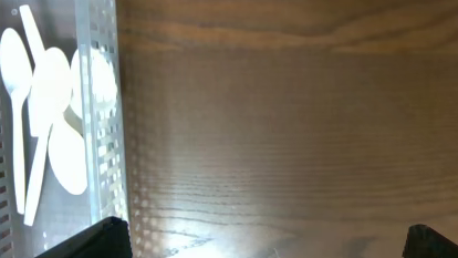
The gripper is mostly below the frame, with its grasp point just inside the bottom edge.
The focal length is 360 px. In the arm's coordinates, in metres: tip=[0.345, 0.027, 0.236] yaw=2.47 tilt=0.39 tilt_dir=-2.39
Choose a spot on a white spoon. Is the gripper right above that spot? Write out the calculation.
White spoon: at (50, 96)
Going straight down, the gripper lands at: (250, 143)
Error right in the image ≈ -0.177 m
Error up in the image ≈ 0.043 m
Image right, in the arm's axes = (cos(yaw), sin(yaw)) = (cos(2.47), sin(2.47)) = (-0.783, 0.622)
Image up, in the arm's axes = (-sin(yaw), cos(yaw)) = (-0.622, -0.783)
Move = error right × image right + error up × image up = -0.177 × (-0.783, 0.622) + 0.043 × (-0.622, -0.783) = (0.112, -0.144) m
New position = tip + move = (0.345, 0.027) + (0.112, -0.144) = (0.457, -0.117) m
Length of the move = √(0.112² + (-0.144)²) = 0.182 m
Lined up (within 0.02 m)? 0.182 ≥ 0.02, so no
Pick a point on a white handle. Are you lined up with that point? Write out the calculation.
White handle: at (40, 153)
Going straight down, the gripper lands at: (250, 143)
Error right in the image ≈ -0.190 m
Error up in the image ≈ -0.008 m
Image right, in the arm's axes = (cos(yaw), sin(yaw)) = (cos(2.47), sin(2.47)) = (-0.783, 0.622)
Image up, in the arm's axes = (-sin(yaw), cos(yaw)) = (-0.622, -0.783)
Move = error right × image right + error up × image up = -0.190 × (-0.783, 0.622) + (-0.008) × (-0.622, -0.783) = (0.154, -0.112) m
New position = tip + move = (0.345, 0.027) + (0.154, -0.112) = (0.499, -0.085) m
Length of the move = √(0.154² + (-0.112)²) = 0.190 m
Lined up (within 0.02 m)? 0.190 ≥ 0.02, so no
